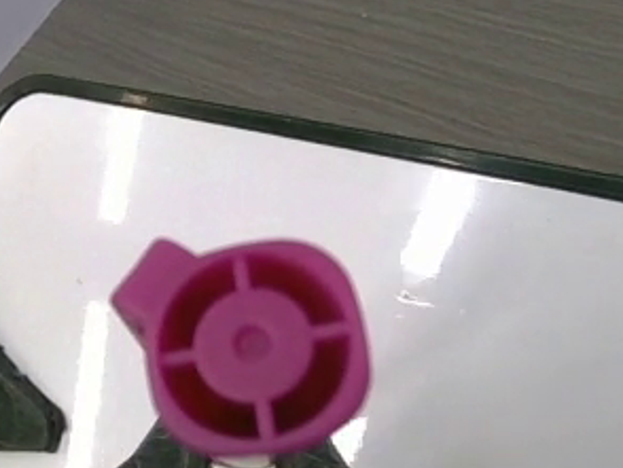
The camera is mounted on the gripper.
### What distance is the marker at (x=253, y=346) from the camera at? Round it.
0.07 meters

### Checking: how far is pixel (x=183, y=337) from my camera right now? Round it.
0.07 meters

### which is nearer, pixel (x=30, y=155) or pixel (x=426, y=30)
pixel (x=30, y=155)

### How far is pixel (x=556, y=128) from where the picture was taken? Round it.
0.43 meters

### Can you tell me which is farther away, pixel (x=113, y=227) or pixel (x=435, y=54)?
pixel (x=435, y=54)

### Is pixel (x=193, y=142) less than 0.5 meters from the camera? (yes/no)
yes

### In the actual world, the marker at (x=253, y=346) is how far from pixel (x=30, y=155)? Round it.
0.22 meters

